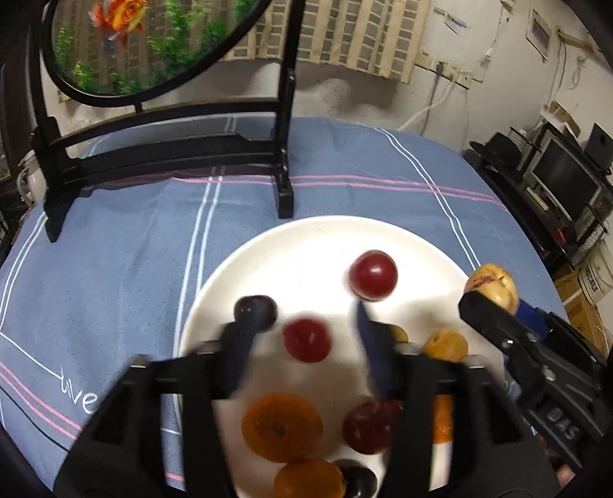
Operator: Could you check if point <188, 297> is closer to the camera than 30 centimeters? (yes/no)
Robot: Yes.
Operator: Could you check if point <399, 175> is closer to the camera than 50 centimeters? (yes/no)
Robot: Yes.
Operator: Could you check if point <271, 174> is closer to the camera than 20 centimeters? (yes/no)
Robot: No.
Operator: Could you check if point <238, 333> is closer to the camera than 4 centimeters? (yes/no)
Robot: No.
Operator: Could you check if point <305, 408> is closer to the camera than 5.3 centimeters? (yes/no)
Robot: No.
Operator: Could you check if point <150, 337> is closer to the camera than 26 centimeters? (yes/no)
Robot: Yes.
